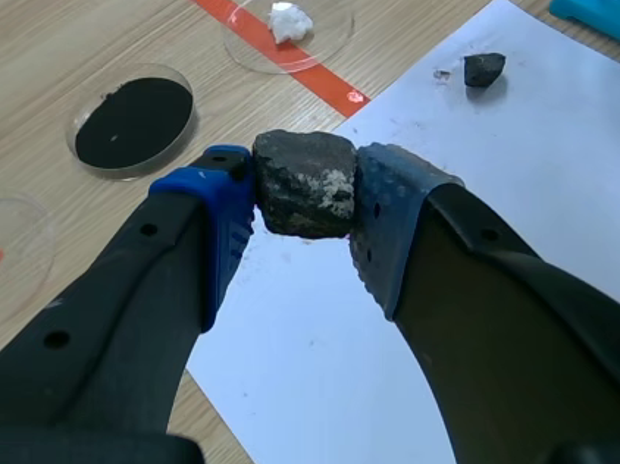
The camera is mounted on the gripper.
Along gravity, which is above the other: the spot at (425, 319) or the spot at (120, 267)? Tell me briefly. It's the spot at (120, 267).
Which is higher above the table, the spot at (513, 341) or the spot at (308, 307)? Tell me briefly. The spot at (513, 341) is higher.
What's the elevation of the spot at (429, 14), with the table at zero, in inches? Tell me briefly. It's 0.0 inches up.
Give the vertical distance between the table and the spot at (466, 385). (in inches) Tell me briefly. Its height is 6.6 inches.
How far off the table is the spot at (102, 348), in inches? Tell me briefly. Its height is 8.3 inches.
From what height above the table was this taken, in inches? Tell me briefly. It's 11.0 inches up.
